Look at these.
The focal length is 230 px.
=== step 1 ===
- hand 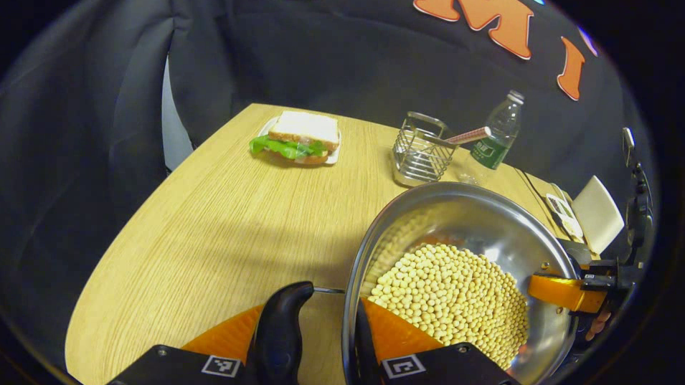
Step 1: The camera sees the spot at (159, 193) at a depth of 0.20 m.
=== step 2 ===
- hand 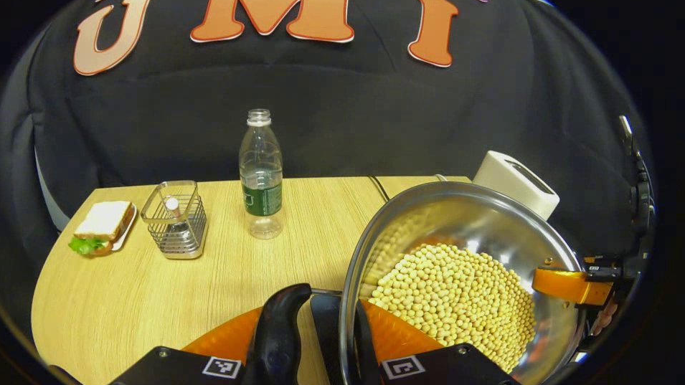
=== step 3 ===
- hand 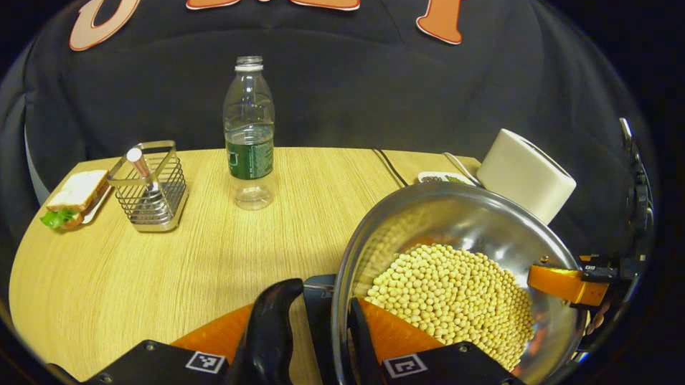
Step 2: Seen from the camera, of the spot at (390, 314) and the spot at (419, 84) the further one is the spot at (419, 84).
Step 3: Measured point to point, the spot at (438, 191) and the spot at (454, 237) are 0.07 m apart.
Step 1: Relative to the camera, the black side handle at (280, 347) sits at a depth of 0.08 m.
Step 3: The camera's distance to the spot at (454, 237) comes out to 0.22 m.
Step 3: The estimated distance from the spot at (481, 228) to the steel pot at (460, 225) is 0.03 m.
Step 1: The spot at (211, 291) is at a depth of 0.14 m.
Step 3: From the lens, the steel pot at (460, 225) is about 0.21 m away.
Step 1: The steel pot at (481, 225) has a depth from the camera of 0.21 m.
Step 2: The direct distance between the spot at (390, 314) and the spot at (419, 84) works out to 0.57 m.
